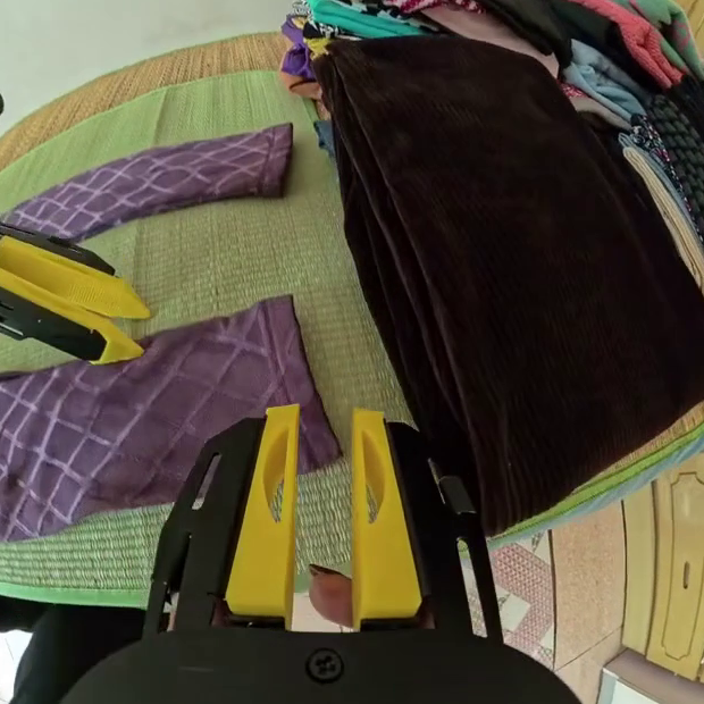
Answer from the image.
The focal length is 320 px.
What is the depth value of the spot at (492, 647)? I'd say 1.5 inches.
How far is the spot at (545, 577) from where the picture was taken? 27.3 inches or so.
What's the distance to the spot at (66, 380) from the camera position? It's roughly 6.9 inches from the lens.
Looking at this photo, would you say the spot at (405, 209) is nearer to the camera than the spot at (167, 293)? Yes
